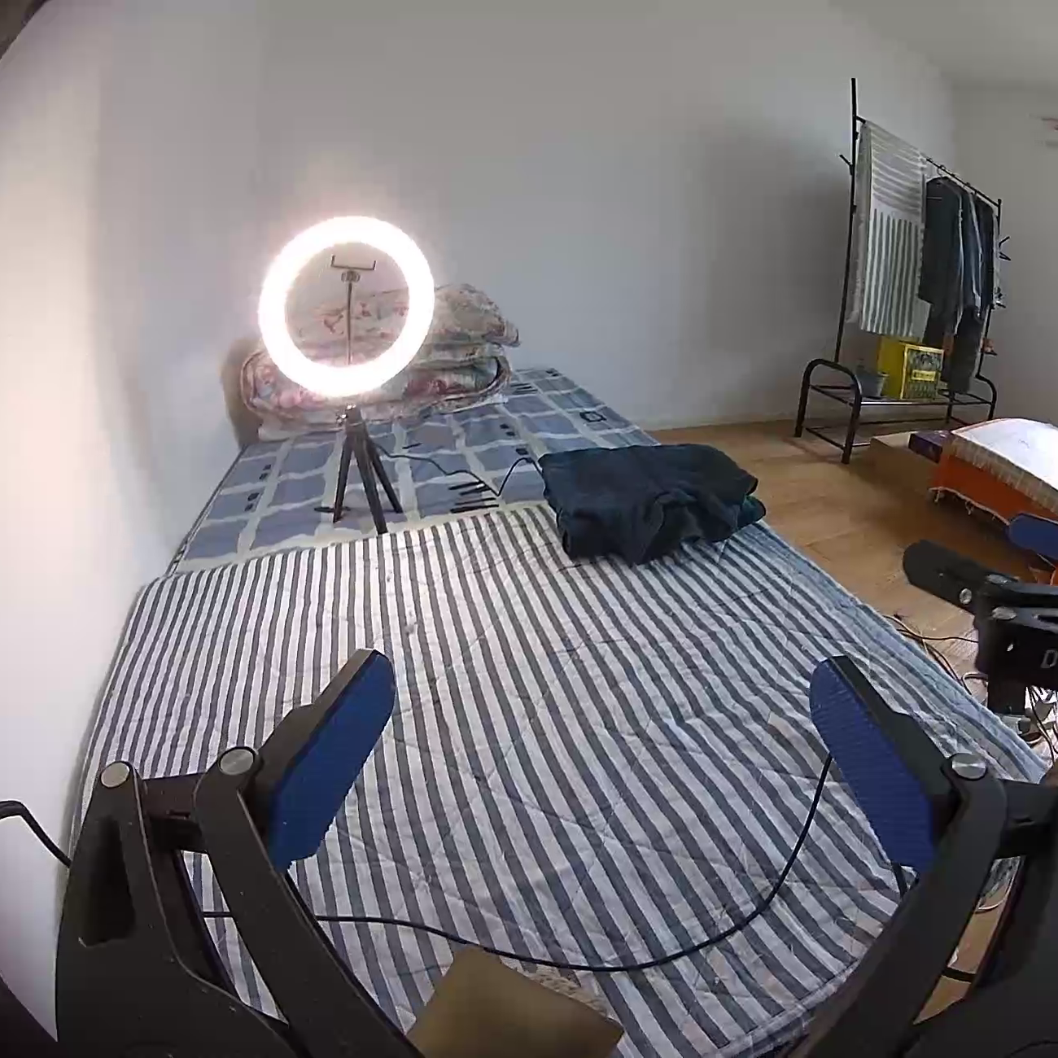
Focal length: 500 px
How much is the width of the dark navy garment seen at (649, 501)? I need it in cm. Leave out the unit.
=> 30.4
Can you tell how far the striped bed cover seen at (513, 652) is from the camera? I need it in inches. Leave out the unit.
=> 21.4
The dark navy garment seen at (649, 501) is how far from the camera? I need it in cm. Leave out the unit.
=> 71.8
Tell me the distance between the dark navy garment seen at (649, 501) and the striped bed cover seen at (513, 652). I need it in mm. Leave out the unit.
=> 299
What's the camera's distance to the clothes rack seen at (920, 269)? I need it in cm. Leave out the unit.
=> 191.4
